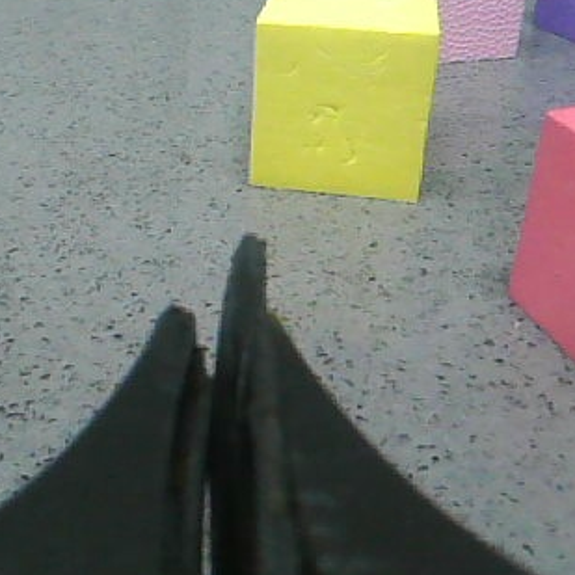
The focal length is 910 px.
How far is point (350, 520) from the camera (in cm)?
7.2
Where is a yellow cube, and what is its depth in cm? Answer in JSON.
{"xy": [345, 47], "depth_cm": 29.8}
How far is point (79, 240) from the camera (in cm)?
29.1
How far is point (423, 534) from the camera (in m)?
0.071
